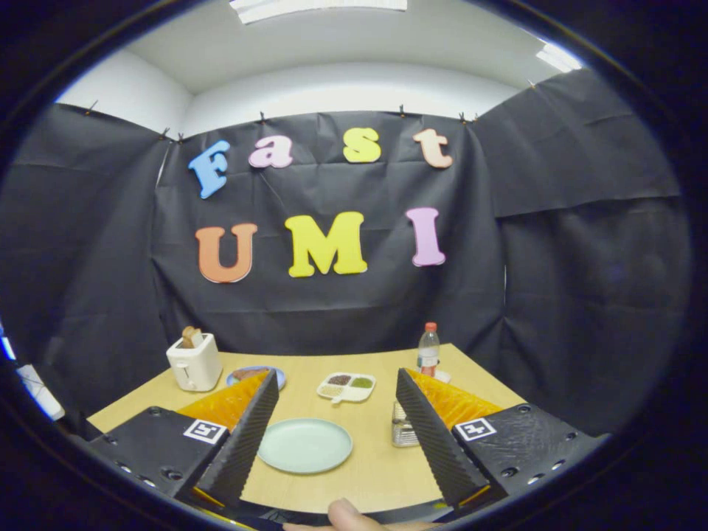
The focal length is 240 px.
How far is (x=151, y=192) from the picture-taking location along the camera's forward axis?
0.89 meters

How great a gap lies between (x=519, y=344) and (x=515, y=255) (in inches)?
19.16

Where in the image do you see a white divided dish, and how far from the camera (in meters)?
(347, 385), 0.630 meters

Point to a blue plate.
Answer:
[280, 379]

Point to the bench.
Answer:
[380,472]

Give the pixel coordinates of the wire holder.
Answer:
(403, 431)

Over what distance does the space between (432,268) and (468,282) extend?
8.03 inches

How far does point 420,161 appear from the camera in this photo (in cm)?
111.5

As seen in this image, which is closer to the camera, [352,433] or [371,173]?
[352,433]

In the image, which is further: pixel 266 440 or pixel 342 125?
pixel 342 125

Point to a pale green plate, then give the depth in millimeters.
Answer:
(304, 444), 345 millimeters

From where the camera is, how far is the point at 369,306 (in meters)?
1.06

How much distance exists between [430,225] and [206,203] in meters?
1.13

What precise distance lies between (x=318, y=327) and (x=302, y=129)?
118.8cm

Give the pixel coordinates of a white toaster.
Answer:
(195,362)

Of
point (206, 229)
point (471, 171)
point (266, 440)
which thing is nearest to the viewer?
point (266, 440)

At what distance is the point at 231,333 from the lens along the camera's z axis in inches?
38.28

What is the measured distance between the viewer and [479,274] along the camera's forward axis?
3.412ft

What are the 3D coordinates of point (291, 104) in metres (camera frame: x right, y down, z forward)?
(-0.369, -1.160, 1.103)

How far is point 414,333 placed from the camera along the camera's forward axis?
1081 millimetres

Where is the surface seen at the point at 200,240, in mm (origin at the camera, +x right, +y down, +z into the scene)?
(-740, -144, 977)

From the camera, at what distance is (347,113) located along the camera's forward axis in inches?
43.11

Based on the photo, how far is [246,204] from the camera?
102.7cm
